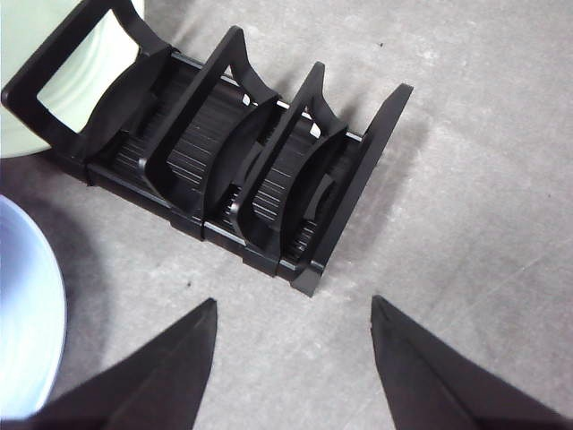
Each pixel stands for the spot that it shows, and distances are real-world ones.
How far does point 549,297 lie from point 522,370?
0.051 m

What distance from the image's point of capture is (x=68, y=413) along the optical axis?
68 millimetres

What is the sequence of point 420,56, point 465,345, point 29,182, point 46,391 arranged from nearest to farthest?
1. point 46,391
2. point 465,345
3. point 29,182
4. point 420,56

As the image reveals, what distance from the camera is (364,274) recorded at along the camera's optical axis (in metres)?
0.267

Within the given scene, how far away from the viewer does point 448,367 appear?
0.267ft

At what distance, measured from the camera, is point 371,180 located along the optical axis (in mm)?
290

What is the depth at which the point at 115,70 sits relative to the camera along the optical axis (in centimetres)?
29.1

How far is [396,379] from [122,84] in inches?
9.92

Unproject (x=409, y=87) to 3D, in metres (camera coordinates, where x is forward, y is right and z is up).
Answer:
(0.224, 0.064, 0.070)

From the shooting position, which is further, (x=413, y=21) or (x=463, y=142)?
(x=413, y=21)

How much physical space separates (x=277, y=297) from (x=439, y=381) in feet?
0.621

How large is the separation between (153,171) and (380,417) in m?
0.191

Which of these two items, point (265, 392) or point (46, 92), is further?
point (46, 92)

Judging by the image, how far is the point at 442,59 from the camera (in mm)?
328

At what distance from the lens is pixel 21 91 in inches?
8.62

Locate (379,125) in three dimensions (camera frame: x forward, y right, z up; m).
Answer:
(0.222, 0.047, 0.048)

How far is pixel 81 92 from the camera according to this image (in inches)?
11.63

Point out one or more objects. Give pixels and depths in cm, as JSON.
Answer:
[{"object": "desk", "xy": [466, 161], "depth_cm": 29.7}]
